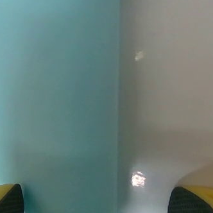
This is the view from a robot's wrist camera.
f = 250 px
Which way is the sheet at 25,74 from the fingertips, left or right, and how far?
left by 1 inch
